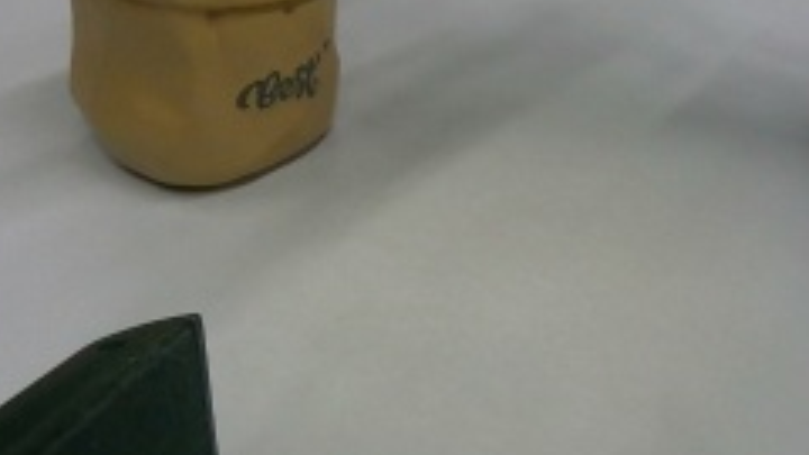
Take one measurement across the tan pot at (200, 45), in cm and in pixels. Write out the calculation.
True span ~ 7.6 cm
Edge pixels: (75, 50), (335, 50)
Span in the image = 335 - 75 = 260 px
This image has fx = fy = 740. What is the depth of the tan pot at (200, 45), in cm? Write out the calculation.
Distance = focal length * true span / span in the image = 740 * 7.6 / 260 = 21.6 cm
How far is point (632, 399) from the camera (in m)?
0.207
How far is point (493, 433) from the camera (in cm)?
19.1
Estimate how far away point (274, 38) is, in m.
0.215
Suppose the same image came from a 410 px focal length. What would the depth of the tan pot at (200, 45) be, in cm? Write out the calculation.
Distance = focal length * true span / span in the image = 410 * 7.6 / 260 = 12.0 cm
